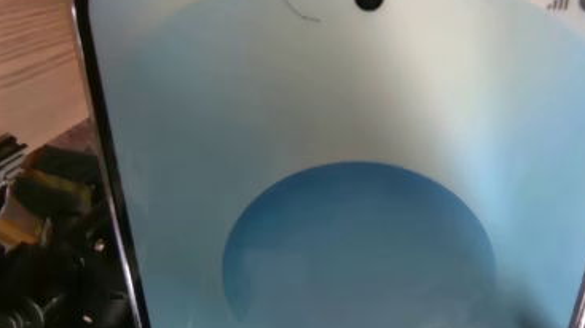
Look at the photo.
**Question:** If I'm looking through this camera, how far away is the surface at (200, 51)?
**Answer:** I'd say 6.3 centimetres.

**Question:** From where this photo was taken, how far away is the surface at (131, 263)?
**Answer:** 7.7 centimetres, roughly.

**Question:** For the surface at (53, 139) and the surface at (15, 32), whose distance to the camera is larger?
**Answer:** Looks like the surface at (53, 139).

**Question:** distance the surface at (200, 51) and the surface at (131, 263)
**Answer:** 3.3 centimetres or so.

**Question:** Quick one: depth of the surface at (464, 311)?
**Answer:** Roughly 7.2 centimetres from the viewpoint.

